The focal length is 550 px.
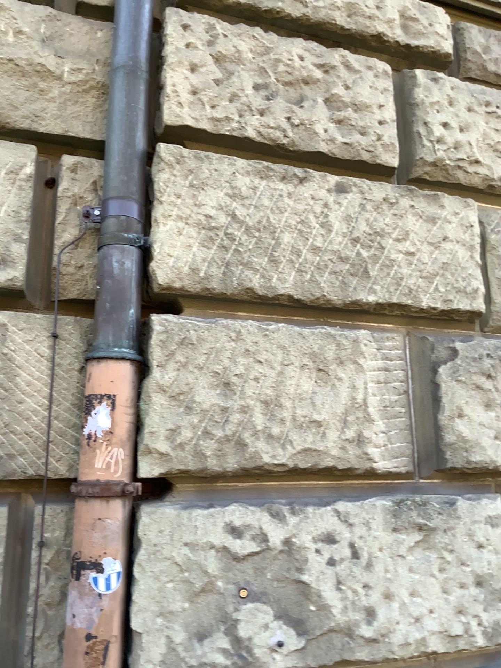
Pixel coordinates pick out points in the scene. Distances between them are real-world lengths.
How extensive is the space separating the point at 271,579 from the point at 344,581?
0.21 meters

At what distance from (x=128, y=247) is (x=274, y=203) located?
0.47 m

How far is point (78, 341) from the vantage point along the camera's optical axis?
1542 mm

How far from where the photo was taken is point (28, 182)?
1.63 m

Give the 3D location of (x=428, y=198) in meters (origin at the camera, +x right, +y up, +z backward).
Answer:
(0.63, 0.45, -1.94)

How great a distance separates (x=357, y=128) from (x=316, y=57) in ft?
0.91

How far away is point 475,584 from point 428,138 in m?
1.49

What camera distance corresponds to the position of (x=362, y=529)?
1.57 meters

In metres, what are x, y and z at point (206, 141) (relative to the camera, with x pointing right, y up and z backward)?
(-0.14, 0.58, -1.72)

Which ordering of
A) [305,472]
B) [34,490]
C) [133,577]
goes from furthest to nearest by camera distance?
[305,472], [34,490], [133,577]

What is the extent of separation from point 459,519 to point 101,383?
113 centimetres

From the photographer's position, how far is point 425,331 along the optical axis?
75.0 inches

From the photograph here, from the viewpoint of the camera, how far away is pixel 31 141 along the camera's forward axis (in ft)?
5.57

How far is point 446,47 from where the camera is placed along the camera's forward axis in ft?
6.98

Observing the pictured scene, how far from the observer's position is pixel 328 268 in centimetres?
173

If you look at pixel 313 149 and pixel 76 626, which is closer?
pixel 76 626

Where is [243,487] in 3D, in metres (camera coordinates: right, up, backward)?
(-0.02, -0.46, -1.57)

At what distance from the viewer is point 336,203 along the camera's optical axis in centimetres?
178

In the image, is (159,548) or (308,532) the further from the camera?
(308,532)

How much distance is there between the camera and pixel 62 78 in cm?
172

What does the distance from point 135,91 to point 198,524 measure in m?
1.24

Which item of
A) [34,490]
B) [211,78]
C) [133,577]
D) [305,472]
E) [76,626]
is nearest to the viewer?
[76,626]

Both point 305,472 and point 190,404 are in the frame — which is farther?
point 305,472
